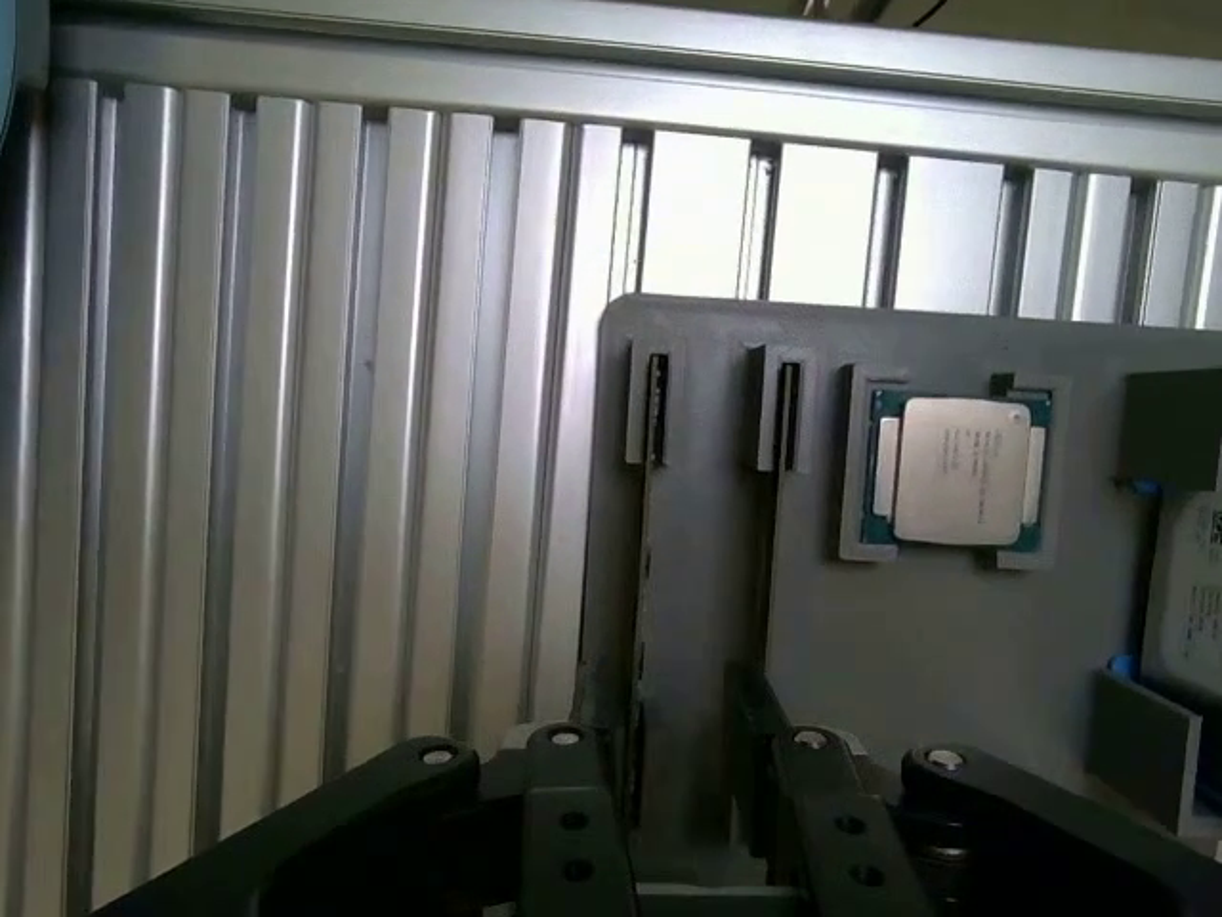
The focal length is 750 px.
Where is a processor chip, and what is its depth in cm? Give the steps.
Location: (965, 447)
Edges: (959, 542), (967, 399)
Size in pixels = √((967 - 959)² + (542 - 399)²) = 143 px
True size ≈ 4.1 cm
Distance = focal length · true size / size in pixels = 750 · 4.1 / 143 = 21.5 cm
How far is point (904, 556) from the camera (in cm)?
23.1
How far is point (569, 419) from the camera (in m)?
0.235
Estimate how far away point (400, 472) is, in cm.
23.6
